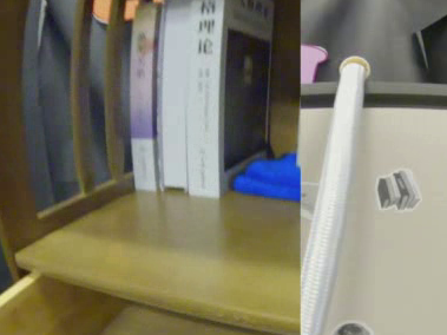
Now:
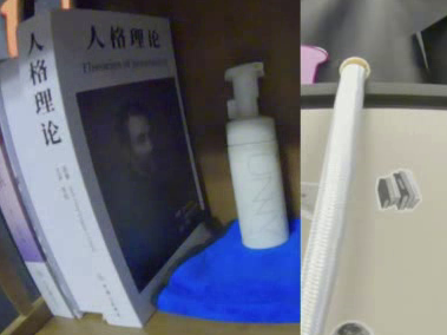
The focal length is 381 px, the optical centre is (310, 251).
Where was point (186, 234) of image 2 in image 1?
[254, 152]
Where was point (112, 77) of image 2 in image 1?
[244, 27]
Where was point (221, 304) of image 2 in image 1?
[285, 185]
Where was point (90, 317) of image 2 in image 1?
[171, 192]
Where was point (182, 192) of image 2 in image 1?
[258, 122]
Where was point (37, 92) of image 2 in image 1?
[202, 20]
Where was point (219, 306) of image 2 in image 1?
[284, 186]
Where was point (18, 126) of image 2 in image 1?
[174, 39]
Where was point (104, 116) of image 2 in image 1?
[235, 49]
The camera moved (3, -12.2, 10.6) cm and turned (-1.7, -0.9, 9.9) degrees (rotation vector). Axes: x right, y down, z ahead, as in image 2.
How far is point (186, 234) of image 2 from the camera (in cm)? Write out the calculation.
In image 1: (254, 152)
Lens distortion: too large to triangulate
Estimated depth ~ 33.6 cm
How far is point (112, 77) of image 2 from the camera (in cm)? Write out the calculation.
In image 1: (244, 27)
Lens distortion: too large to triangulate
Estimated depth ~ 21.6 cm
